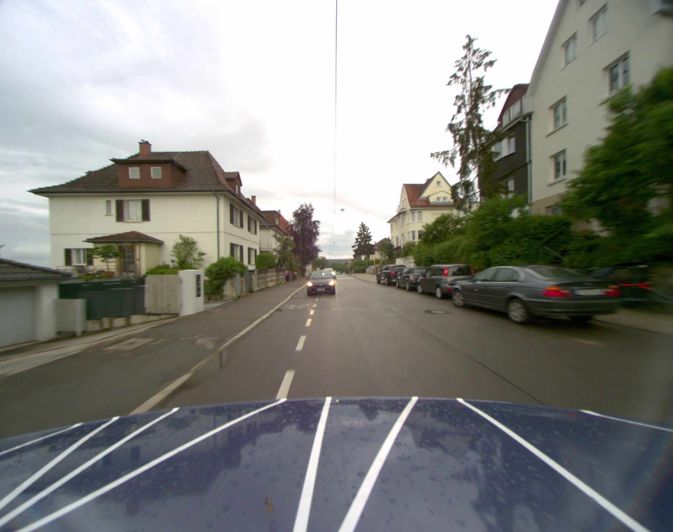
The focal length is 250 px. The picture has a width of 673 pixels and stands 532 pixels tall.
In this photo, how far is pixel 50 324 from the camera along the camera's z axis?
8982mm

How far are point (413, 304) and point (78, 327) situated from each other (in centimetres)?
1260

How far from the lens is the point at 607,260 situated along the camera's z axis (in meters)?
9.27

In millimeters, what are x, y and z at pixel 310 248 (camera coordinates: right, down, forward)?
(-5053, -3333, 48867)

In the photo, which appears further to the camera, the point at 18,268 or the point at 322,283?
the point at 322,283

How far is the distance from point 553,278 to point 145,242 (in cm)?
2050

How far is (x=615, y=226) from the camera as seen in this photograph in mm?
7978

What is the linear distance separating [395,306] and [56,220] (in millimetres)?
24470

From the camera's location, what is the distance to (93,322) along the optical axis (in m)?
9.22

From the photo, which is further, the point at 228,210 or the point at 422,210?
the point at 422,210

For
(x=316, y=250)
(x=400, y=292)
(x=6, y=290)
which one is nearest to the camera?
(x=6, y=290)

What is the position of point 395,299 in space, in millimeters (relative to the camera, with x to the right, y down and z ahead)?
(2815, 1612, 12246)

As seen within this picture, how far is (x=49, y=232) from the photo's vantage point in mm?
17764

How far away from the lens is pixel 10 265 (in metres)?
8.24

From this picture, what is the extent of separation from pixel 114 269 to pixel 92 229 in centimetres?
428

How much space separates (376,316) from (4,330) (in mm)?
12258

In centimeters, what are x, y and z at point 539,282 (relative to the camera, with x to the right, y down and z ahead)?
(483, 39, 621)

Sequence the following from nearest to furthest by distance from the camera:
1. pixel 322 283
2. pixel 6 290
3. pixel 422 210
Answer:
pixel 6 290 < pixel 322 283 < pixel 422 210

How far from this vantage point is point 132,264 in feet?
55.3

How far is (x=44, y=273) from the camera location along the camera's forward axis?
8.89 m

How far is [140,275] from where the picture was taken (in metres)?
16.6

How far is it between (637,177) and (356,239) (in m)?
65.8

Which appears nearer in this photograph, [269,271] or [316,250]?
[269,271]
